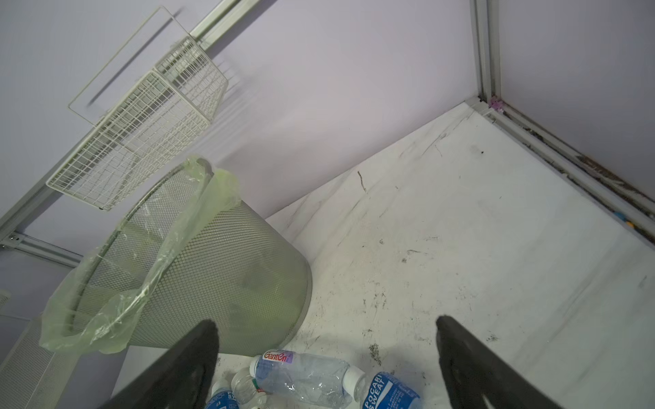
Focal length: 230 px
depth reading for the point at 278,95	0.479 meters.
estimated depth of the point at 424,292	0.353 meters.
which nearer the point at 189,387 vs the point at 416,240	The point at 189,387.
